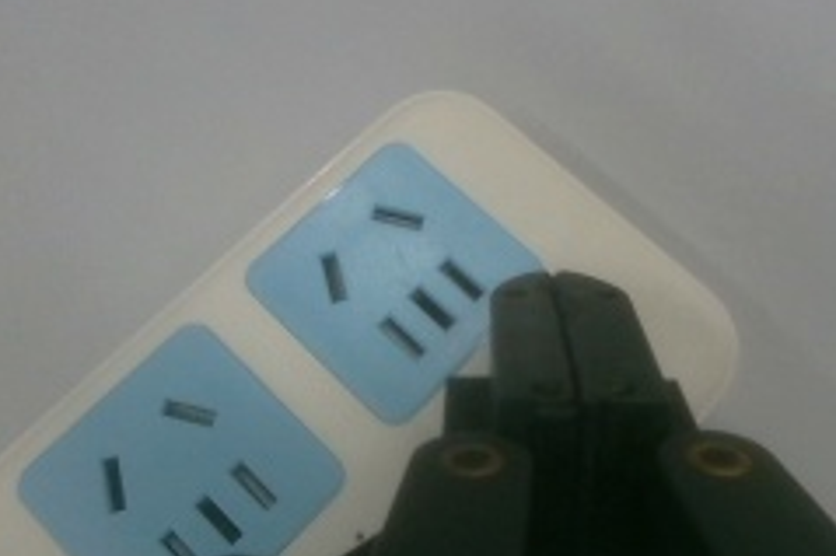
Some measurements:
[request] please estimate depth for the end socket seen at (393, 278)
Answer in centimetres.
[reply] approx. 11.7 centimetres
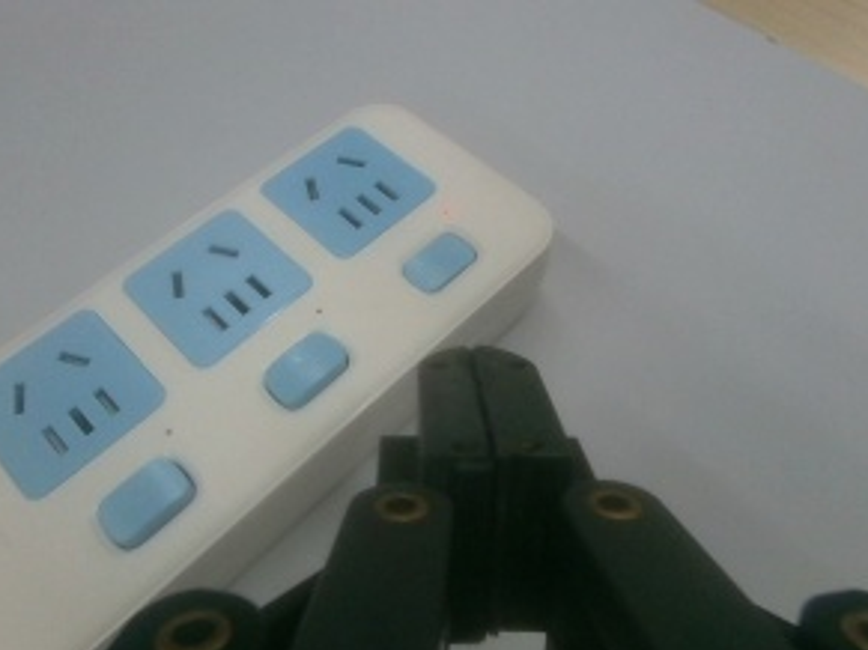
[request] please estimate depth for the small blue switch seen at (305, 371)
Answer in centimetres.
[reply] approx. 14.1 centimetres
